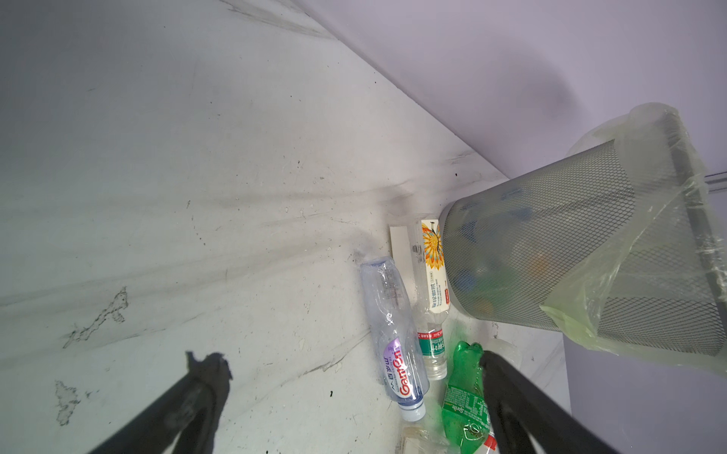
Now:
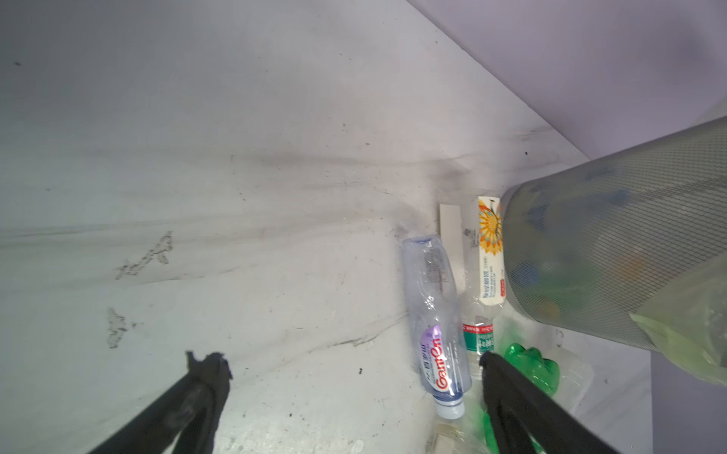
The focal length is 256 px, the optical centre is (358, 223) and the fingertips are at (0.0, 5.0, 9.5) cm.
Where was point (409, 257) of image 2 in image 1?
[367, 278]
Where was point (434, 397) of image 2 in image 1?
[399, 403]
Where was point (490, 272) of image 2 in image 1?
[436, 285]
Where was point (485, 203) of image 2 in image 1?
[427, 226]
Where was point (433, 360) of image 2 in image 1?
[396, 370]
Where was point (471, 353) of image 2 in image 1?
[427, 357]
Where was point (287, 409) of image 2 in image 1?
[263, 447]
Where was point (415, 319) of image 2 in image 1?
[377, 335]
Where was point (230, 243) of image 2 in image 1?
[192, 290]
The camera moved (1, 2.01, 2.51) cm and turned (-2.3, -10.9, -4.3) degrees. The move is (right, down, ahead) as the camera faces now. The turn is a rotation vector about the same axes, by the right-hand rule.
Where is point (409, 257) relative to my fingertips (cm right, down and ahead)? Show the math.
Match in image 1: (367, 278)
Lens distortion: small, but non-square pixels can throw off triangulation
Estimated depth ~ 29.2 cm
Right of the camera ~ 5.9 cm
Down from the camera ~ 3.6 cm
Offset = (right, down, depth) - fingertips = (5.9, 3.6, 29.2) - (0.0, 5.0, 9.5) = (5.9, -1.4, 19.7) cm
If I closed now, would that point be between the fingertips? no
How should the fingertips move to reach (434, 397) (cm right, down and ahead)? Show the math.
Match in image 1: (399, 403)
Lens distortion: small
Without the rotation = (399, 403) rotated by (2.3, 10.9, 4.3) degrees = (435, 400)
Shift in y = 400 - 397 = 3 px, too small to triangulate
Estimated depth ~ 27.9 cm
Right of the camera ~ 8.4 cm
Down from the camera ~ 17.8 cm
Offset = (right, down, depth) - fingertips = (8.4, 17.8, 27.9) - (0.0, 5.0, 9.5) = (8.4, 12.8, 18.4) cm
If I closed now, would that point be between the fingertips? no
